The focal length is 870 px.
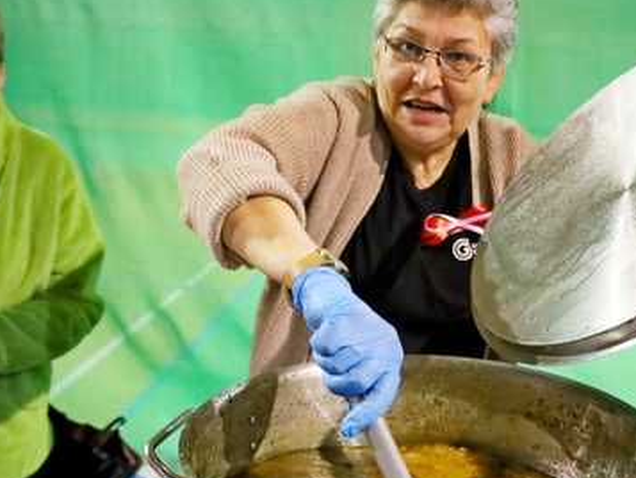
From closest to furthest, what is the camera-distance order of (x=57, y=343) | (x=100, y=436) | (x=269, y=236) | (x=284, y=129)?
(x=269, y=236) < (x=284, y=129) < (x=57, y=343) < (x=100, y=436)

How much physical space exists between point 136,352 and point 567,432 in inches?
62.5

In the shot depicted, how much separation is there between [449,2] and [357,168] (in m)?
0.29

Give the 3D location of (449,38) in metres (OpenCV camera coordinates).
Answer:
(0.20, -0.30, 1.31)

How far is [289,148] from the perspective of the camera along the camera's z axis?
1299mm

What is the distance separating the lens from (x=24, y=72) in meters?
2.23

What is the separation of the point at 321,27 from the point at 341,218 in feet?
2.77

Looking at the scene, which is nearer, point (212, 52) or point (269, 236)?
point (269, 236)

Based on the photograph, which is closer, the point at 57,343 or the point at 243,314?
the point at 57,343

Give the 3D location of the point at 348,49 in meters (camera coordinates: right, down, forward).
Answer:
(0.07, -0.46, 2.09)

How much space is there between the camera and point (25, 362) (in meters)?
1.67

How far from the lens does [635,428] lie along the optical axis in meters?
0.89

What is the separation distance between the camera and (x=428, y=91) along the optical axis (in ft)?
4.36

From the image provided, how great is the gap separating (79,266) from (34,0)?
794 millimetres

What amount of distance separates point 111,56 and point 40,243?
658mm

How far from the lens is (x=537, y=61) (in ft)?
6.53

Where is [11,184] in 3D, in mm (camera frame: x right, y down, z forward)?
(-590, -105, 1691)

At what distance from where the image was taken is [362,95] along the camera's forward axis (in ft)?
4.69

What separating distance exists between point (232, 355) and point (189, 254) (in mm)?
299

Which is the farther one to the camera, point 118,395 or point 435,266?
point 118,395

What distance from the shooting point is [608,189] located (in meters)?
1.01

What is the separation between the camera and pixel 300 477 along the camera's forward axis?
1.03 m

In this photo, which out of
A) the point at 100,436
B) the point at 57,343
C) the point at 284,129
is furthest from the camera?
the point at 100,436
